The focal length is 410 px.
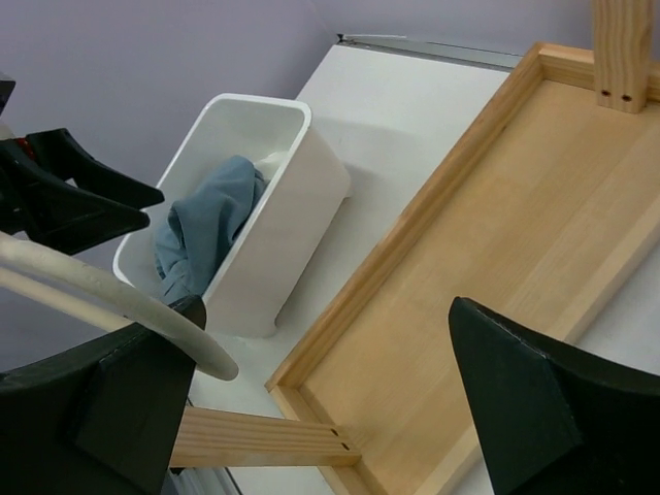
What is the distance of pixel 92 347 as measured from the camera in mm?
94

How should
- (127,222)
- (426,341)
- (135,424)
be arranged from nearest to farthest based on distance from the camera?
(135,424) < (127,222) < (426,341)

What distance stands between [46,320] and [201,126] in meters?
0.50

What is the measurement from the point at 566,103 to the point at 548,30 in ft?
0.35

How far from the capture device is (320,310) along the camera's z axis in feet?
1.97

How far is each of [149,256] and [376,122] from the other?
447 mm

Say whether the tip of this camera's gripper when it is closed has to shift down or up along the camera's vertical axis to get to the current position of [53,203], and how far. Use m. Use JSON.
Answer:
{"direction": "up", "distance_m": 0.054}

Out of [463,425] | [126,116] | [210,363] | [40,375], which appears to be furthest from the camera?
[126,116]

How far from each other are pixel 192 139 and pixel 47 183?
1.242ft

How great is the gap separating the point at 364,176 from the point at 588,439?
601mm

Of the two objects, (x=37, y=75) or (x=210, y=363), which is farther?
(x=37, y=75)

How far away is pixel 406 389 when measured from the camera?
478 millimetres

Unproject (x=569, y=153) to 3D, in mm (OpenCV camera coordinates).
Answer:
(288, -111, 479)

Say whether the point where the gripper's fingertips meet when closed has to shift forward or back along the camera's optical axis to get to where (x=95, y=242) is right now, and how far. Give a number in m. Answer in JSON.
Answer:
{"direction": "forward", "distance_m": 0.206}

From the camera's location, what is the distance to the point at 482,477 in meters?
0.40

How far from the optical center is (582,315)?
36.9cm

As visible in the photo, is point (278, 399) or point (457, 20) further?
point (457, 20)

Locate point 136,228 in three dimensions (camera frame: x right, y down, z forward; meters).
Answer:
(-0.172, -0.016, 0.363)

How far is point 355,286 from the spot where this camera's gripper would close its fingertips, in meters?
0.38

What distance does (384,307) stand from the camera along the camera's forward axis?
0.54 m

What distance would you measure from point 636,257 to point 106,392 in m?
0.45

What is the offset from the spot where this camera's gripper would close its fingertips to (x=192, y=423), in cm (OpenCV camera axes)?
(-10.2, 11.9, 16.3)

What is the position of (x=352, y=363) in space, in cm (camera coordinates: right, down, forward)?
(3.2, 15.3, 53.0)

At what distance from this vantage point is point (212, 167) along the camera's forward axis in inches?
28.46

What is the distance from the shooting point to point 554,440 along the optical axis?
0.08 metres

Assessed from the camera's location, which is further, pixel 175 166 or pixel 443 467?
pixel 175 166

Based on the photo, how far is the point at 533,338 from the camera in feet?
0.33
